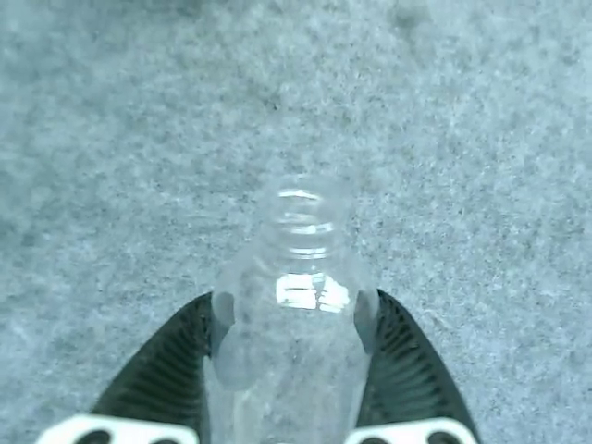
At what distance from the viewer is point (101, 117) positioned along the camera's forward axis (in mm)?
137

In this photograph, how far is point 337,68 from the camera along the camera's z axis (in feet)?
0.52

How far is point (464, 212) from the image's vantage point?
6.99 inches

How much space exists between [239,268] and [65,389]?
0.07 meters

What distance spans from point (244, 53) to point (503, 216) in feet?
0.42

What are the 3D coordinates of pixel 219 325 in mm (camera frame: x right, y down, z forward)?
(-23, 27, 111)

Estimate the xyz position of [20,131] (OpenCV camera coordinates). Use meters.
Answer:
(-0.089, -0.028, 0.130)

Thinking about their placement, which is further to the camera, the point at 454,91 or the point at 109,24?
the point at 454,91

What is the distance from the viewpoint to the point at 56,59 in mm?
132

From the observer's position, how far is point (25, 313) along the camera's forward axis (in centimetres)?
13.4

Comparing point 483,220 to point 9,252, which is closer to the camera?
point 9,252

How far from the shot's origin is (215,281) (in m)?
0.15

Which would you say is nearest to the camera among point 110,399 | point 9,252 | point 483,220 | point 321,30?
point 110,399

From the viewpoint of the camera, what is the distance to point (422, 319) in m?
0.17

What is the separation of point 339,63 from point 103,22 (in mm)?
82

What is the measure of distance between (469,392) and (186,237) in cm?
13.8

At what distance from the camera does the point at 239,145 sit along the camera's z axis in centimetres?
15.0

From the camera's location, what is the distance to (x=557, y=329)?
0.643 ft

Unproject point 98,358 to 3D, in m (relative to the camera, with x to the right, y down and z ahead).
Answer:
(-0.070, 0.046, 0.141)

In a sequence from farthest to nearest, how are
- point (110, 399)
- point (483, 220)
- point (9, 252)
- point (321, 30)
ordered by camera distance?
point (483, 220) > point (321, 30) > point (9, 252) > point (110, 399)

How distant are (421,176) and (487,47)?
6.2 cm

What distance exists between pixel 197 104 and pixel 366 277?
0.09 metres

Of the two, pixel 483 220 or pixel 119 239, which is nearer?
pixel 119 239
